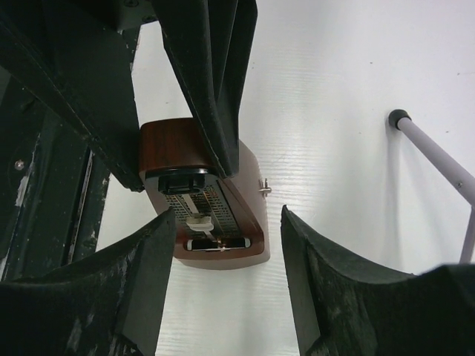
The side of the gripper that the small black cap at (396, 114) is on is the right.
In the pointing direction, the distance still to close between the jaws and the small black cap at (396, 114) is 180 mm.
